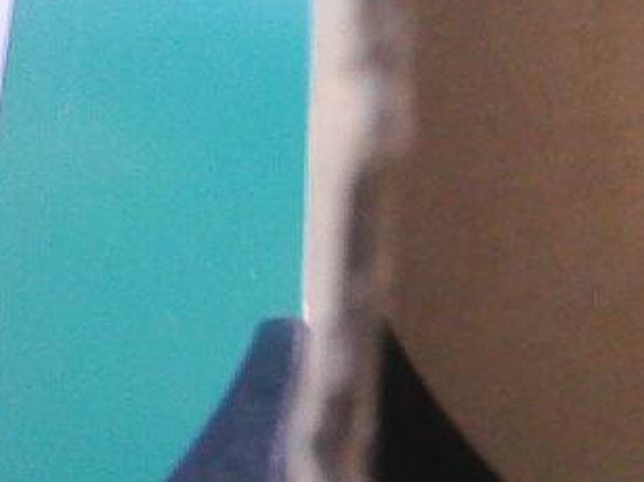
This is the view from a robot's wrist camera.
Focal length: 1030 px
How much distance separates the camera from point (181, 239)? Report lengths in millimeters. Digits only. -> 452
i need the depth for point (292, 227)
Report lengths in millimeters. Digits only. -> 408
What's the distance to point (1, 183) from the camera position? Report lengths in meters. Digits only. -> 0.536
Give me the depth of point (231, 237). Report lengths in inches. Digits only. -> 17.0
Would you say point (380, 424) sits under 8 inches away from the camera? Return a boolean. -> true
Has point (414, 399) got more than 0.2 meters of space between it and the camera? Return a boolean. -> false
